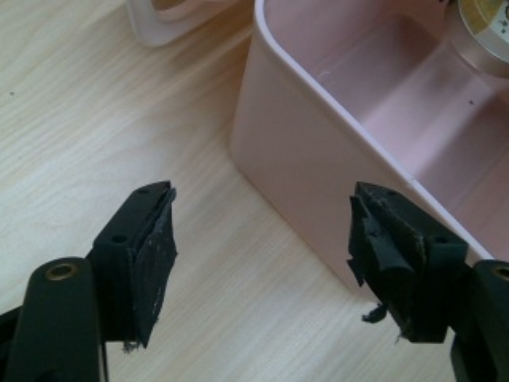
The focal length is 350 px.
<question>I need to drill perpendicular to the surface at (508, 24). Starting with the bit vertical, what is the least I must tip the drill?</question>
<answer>5 degrees.</answer>
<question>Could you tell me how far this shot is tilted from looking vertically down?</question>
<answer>19 degrees.</answer>
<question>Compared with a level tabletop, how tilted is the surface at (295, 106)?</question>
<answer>86 degrees.</answer>
